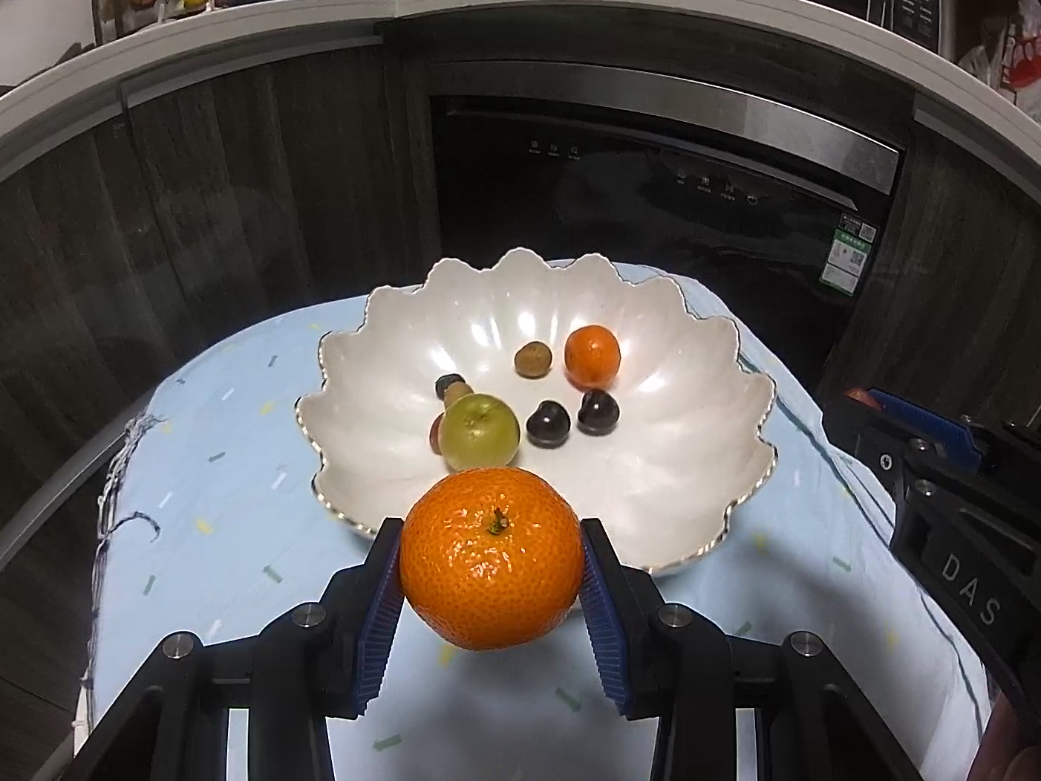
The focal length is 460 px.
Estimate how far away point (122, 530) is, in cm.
24.7
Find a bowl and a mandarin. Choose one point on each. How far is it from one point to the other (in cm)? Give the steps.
Bowl: at (734, 369), depth ~ 26.8 cm
Mandarin: at (493, 559), depth ~ 9.2 cm
Gap across the image ~ 17.3 cm
Depth gap = 26.8 - 9.2 = 17.6 cm
Straight-line distance = sqrt(gap across the image**2 + depth gap**2) = sqrt(17.3**2 + 17.6**2) = 24.7 cm
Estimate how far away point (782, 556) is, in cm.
22.8
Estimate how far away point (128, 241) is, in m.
0.338
